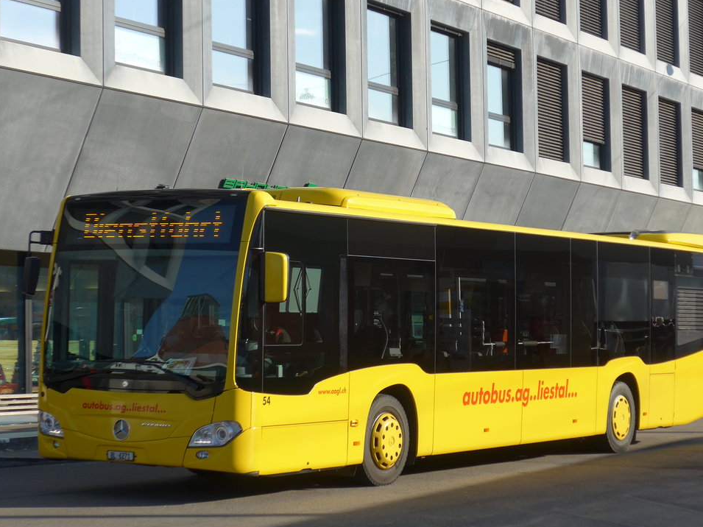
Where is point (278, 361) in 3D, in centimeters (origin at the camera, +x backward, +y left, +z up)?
(-1016, 61, -82)

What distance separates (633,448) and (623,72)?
54.0 ft

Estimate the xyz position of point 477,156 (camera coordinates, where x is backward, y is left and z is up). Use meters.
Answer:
(-24.67, -2.58, 2.20)

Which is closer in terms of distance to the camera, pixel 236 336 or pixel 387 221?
pixel 236 336

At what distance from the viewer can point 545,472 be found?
12.6 meters

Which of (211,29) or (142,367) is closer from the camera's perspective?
(142,367)

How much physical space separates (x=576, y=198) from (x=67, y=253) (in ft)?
63.9

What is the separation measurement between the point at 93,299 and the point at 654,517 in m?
4.94

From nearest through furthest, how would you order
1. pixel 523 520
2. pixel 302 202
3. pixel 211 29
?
pixel 523 520 < pixel 302 202 < pixel 211 29

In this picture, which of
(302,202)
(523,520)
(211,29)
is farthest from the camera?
(211,29)

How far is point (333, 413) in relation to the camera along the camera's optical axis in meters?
10.7

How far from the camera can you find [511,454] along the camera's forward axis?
14754mm

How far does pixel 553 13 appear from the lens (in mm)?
27644

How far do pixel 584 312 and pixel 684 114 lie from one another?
19.8 meters

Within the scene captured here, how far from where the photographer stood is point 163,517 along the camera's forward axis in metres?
9.21

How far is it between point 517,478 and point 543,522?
120 inches

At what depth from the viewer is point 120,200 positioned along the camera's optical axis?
34.6 feet

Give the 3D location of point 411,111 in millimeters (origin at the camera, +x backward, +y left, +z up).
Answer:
(-23048, -1142, 2912)

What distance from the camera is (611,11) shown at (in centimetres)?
2940

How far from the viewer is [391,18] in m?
23.1

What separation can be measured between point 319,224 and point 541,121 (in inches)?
677

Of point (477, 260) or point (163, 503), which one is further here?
point (477, 260)

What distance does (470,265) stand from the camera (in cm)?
1259
